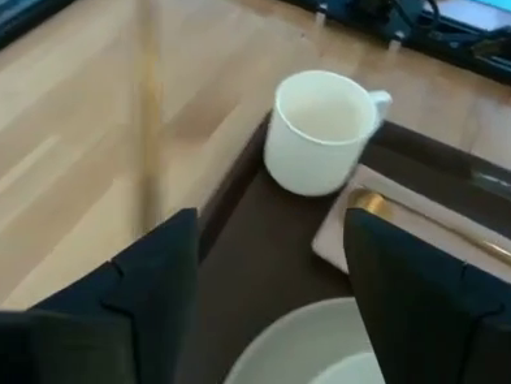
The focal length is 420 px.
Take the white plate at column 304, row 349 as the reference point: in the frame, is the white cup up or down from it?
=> up
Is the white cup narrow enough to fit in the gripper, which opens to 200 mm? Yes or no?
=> yes
